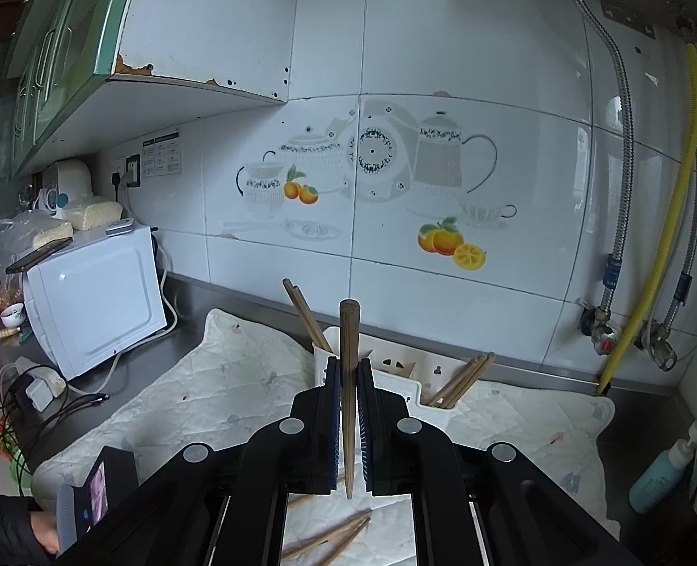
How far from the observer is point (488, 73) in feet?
1.002

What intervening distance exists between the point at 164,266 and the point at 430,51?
0.737 m

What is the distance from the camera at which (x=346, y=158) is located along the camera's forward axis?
425 mm

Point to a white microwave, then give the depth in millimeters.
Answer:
[96, 300], 449 millimeters

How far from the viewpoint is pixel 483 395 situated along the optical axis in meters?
0.414

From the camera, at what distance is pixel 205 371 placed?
516 millimetres

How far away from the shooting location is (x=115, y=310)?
49.4cm

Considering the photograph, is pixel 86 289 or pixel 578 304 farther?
pixel 86 289

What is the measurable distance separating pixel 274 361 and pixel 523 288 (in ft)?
1.446

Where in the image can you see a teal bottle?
[655,480]

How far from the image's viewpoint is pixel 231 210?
54.1 centimetres

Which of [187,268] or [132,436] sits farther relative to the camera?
[187,268]

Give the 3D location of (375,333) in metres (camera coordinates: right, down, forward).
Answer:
(0.043, 0.080, 0.489)

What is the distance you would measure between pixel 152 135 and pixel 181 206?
221 millimetres

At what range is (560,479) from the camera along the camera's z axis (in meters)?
0.297

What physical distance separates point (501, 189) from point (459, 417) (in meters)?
0.348

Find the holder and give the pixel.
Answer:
[395,370]

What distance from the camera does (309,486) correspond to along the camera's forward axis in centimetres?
6.4

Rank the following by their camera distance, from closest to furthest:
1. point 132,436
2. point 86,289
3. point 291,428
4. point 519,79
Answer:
point 291,428 → point 519,79 → point 132,436 → point 86,289

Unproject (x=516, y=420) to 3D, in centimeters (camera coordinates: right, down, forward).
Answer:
(26.7, 21.5, 39.9)
